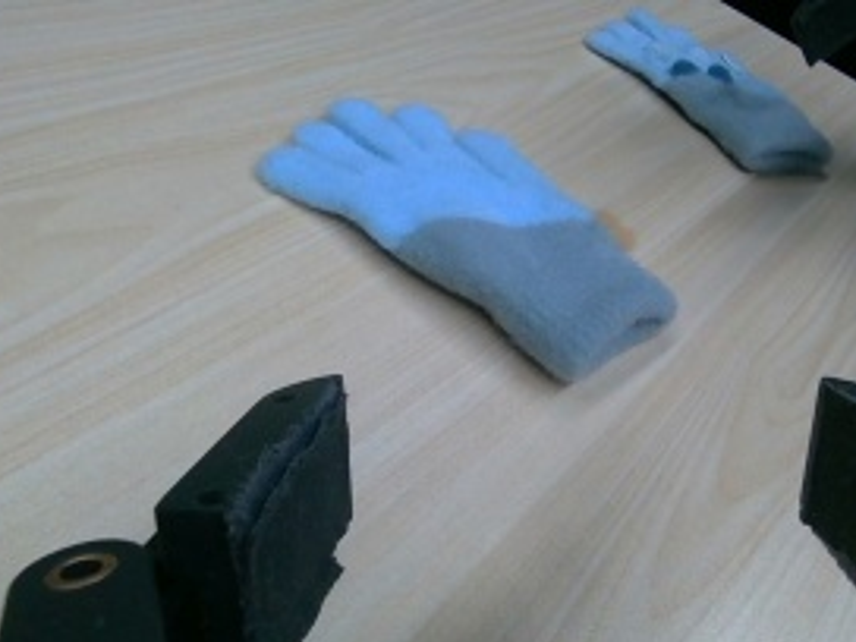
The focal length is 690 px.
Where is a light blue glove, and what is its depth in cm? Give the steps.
Location: (442, 193)
Endpoints: (322, 121), (648, 335)
Size in the image = sqrt((648 - 322)**2 + (335 - 121)**2) = 390 px
Real size ~ 13.2 cm
Depth = focal length * real size / size in the image = 690 * 13.2 / 390 = 23.4 cm
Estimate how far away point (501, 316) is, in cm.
19.1
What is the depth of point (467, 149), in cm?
24.3
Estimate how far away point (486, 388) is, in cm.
18.8
